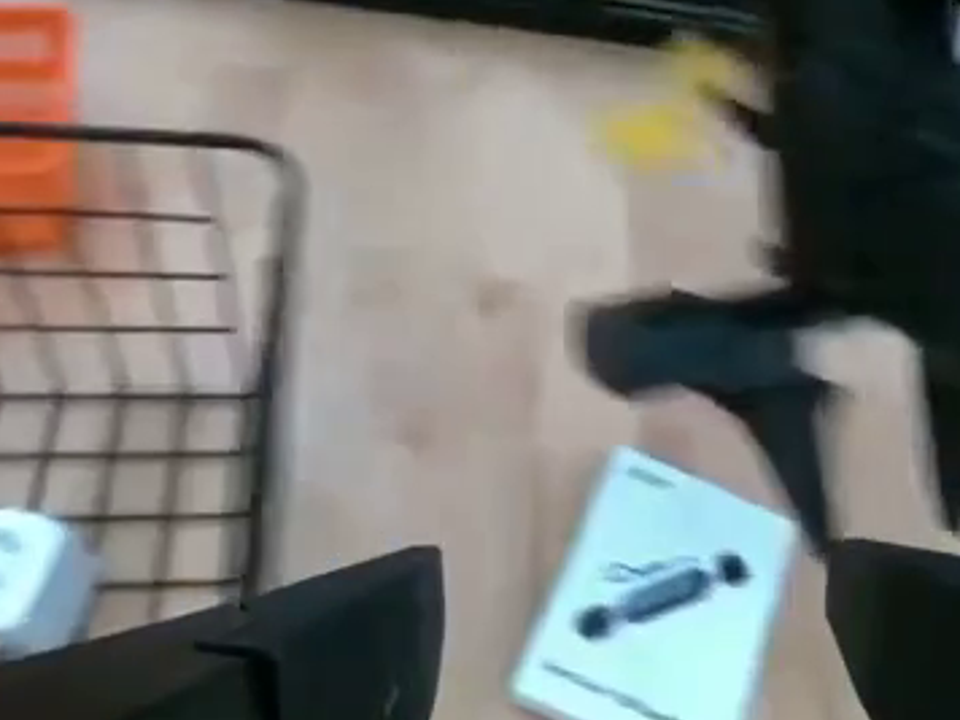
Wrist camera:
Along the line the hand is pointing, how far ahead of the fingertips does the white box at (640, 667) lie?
18.1 centimetres
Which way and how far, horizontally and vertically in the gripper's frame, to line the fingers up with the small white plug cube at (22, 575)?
Left by 18.2 centimetres, then down by 8.8 centimetres
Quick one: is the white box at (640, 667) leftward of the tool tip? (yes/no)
No
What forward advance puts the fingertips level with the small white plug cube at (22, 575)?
15.1 centimetres
